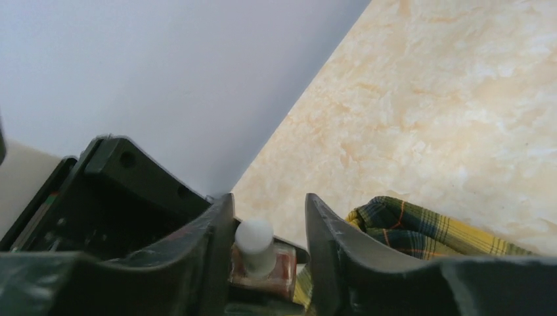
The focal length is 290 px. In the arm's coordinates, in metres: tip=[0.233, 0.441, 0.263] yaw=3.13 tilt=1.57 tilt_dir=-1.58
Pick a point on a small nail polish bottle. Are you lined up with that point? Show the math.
Small nail polish bottle: pixel (263, 259)
Spot straight below the gripper: (429, 295)
Gap right in the image ~ 0.002 m
Gap up in the image ~ -0.034 m (measured in the arm's xy plane; from this camera angle, the point appears above the landing spot)
Image right, in the arm's axes = (cos(yaw), sin(yaw)) = (cos(3.13), sin(3.13)) = (-1.000, 0.012)
Image up, in the arm's axes = (-sin(yaw), cos(yaw)) = (-0.012, -1.000)
Move = gap right * image right + gap up * image up = 0.002 * (-1.000, 0.012) + (-0.034) * (-0.012, -1.000) = (-0.002, 0.034) m
Target = tip + move = (0.233, 0.441) + (-0.002, 0.034) = (0.231, 0.475) m
Distance to move = sqrt((-0.002)**2 + 0.034**2) = 0.034 m
Lined up (within 0.02 m)? 0.034 >= 0.02, so no
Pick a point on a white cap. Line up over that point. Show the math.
White cap: pixel (254, 236)
Spot straight below the gripper: (429, 295)
Gap right in the image ~ 0.009 m (measured in the arm's xy plane; from this camera angle, the point appears left of the landing spot)
Gap up in the image ~ -0.030 m (measured in the arm's xy plane; from this camera angle, the point appears above the landing spot)
Image right, in the arm's axes = (cos(yaw), sin(yaw)) = (cos(3.13), sin(3.13)) = (-1.000, 0.012)
Image up, in the arm's axes = (-sin(yaw), cos(yaw)) = (-0.012, -1.000)
Move = gap right * image right + gap up * image up = 0.009 * (-1.000, 0.012) + (-0.030) * (-0.012, -1.000) = (-0.009, 0.030) m
Target = tip + move = (0.233, 0.441) + (-0.009, 0.030) = (0.224, 0.471) m
Distance to move = sqrt((-0.009)**2 + 0.030**2) = 0.031 m
Lined up already (within 0.02 m)? 0.031 >= 0.02, so no
